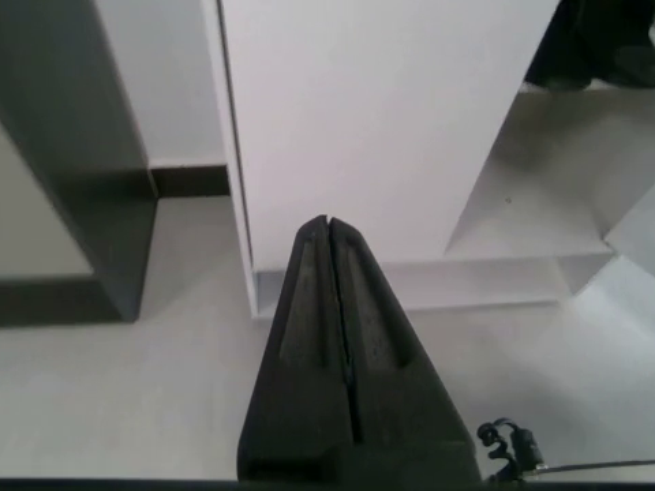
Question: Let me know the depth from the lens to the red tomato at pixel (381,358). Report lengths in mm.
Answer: not in view

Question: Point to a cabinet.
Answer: (403,123)

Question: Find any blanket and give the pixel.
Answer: not in this picture

